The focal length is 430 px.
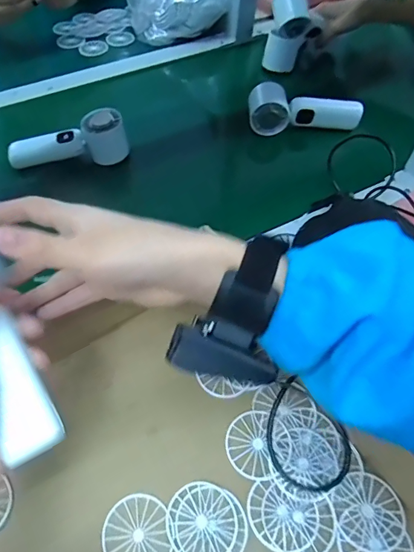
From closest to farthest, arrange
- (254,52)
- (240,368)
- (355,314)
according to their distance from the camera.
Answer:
(355,314) < (240,368) < (254,52)

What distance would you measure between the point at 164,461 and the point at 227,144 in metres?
0.68

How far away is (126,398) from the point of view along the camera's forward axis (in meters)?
0.41

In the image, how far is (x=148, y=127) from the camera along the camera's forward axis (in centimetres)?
89.3

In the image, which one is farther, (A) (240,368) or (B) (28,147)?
(B) (28,147)

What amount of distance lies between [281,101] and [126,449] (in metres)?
0.49

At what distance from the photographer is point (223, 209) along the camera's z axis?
0.95 m

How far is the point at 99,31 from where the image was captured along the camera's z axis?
2.537 feet

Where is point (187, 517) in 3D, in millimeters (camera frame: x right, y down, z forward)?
(-15, 175, 322)

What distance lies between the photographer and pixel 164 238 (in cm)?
25.4

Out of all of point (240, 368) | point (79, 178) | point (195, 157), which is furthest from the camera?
point (195, 157)

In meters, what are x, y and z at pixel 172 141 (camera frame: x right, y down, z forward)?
(-0.076, -0.293, 0.907)

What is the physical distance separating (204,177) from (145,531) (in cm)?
73.6

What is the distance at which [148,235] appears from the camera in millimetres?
251

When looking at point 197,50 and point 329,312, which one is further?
point 197,50

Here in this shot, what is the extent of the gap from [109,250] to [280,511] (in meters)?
0.23

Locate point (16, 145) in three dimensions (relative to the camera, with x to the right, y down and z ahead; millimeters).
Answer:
(-253, -174, 535)

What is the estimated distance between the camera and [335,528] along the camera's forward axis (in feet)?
1.06

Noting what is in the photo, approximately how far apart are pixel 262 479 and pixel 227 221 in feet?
2.22

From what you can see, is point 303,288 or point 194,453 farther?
point 194,453

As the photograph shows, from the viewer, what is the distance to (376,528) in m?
0.33

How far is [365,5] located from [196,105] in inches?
13.78

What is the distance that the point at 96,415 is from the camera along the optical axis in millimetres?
386
